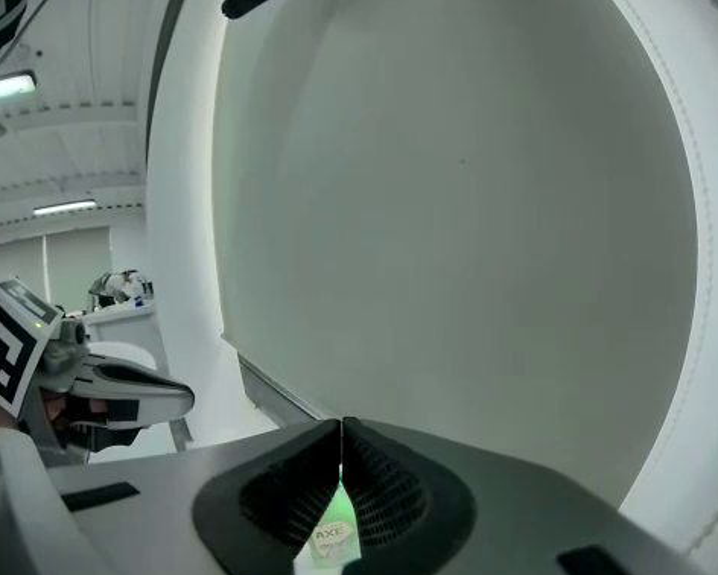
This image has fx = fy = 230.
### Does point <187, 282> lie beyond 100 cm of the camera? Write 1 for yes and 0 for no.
0

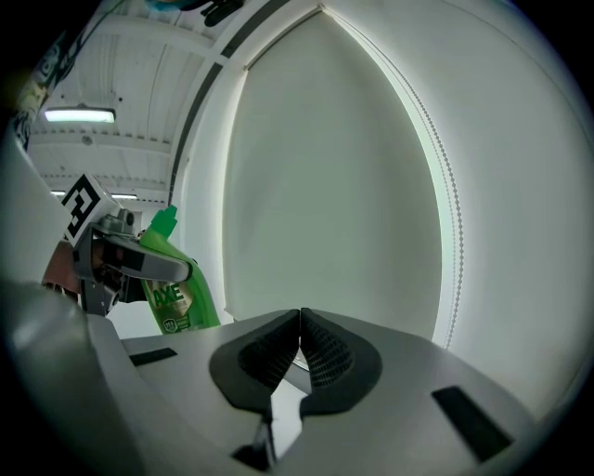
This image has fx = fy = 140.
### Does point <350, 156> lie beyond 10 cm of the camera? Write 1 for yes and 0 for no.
1

